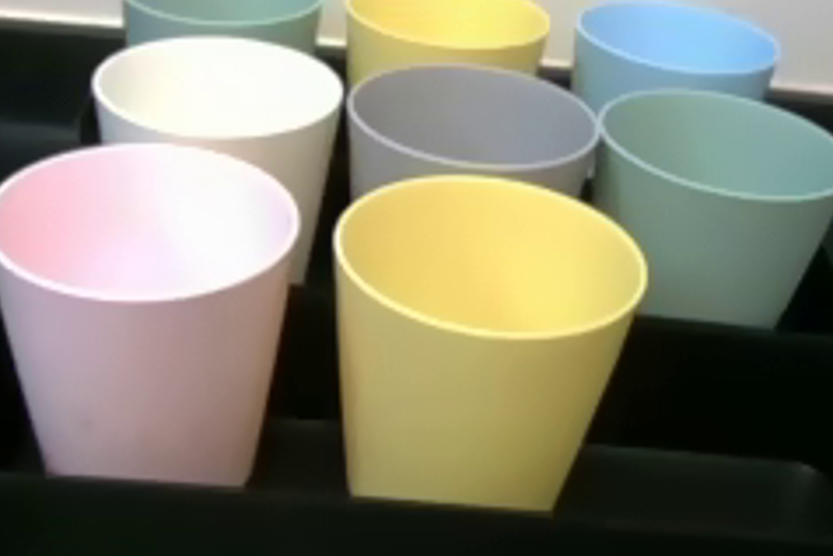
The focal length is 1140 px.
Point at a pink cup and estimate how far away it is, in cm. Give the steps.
Pixel: (138, 232)
Edges: (122, 478), (145, 146)
Size in the image = √((145 - 122)² + (478 - 146)²) = 333 px
Actual size ≈ 9.1 cm
Distance = focal length · actual size / size in the image = 1140 · 9.1 / 333 = 31.2 cm
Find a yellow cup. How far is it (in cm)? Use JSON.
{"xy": [488, 271], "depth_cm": 31.6}
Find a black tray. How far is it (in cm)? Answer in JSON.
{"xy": [712, 480], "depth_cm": 34.7}
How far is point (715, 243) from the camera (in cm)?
33.7
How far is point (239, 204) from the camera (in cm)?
30.6
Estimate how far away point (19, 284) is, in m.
0.261
